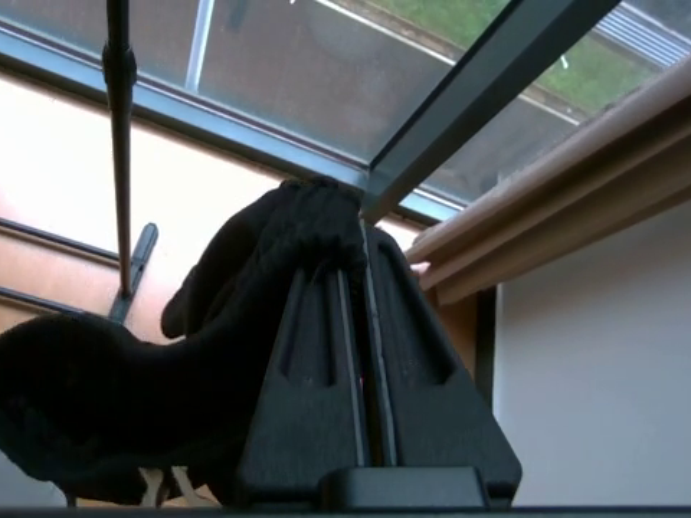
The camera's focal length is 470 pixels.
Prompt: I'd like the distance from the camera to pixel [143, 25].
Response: About 103.7 cm from the camera.

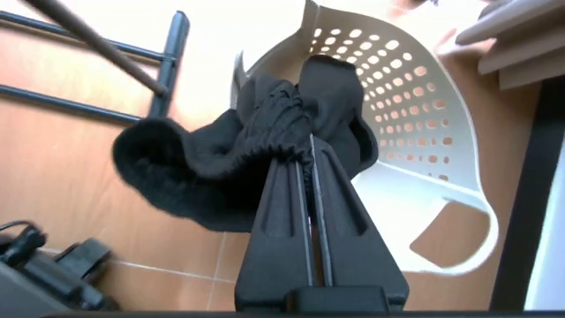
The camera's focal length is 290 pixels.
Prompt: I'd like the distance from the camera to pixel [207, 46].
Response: About 65.3 cm from the camera.

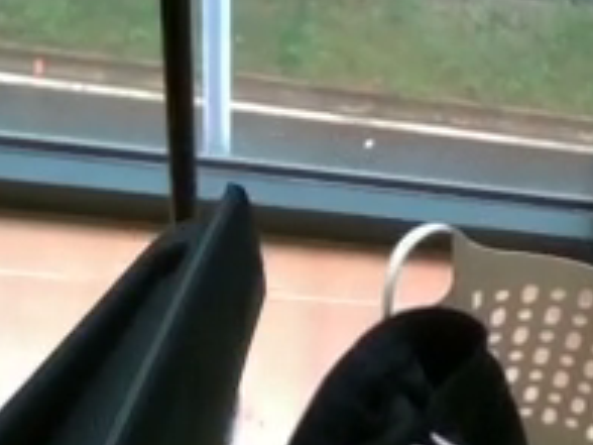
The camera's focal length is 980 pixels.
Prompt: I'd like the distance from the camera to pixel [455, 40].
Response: About 151.2 cm from the camera.

